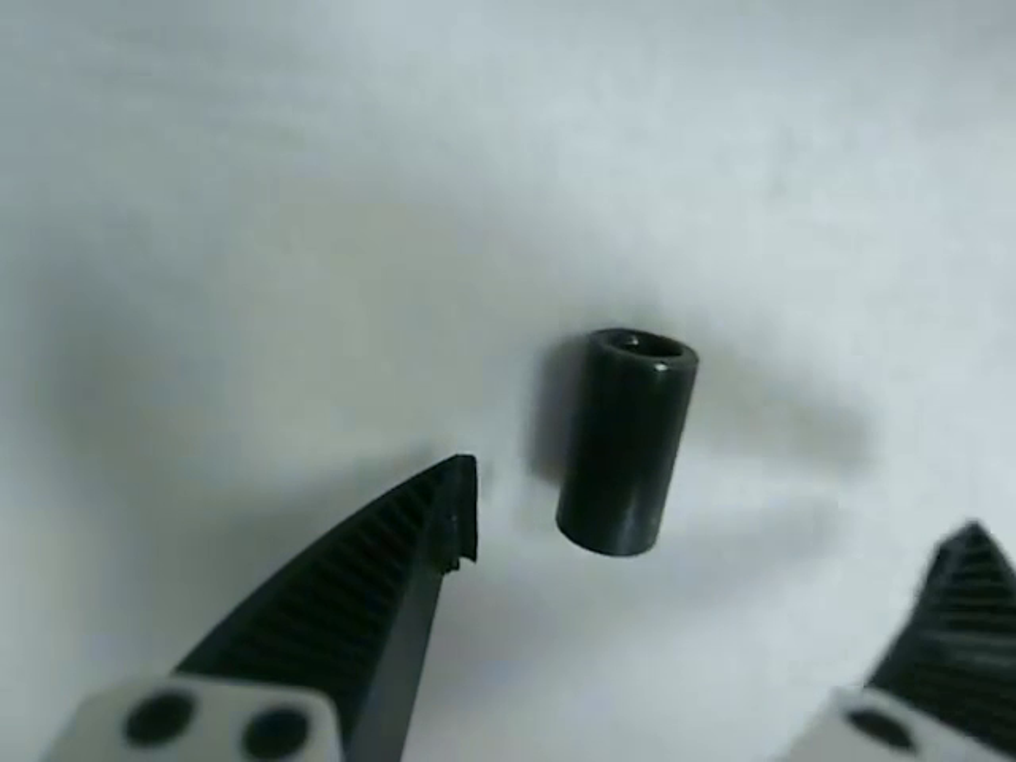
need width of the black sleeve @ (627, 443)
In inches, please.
0.6 in

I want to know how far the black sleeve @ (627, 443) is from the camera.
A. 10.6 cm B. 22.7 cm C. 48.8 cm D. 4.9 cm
A

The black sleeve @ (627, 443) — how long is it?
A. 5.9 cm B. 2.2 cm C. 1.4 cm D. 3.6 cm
D

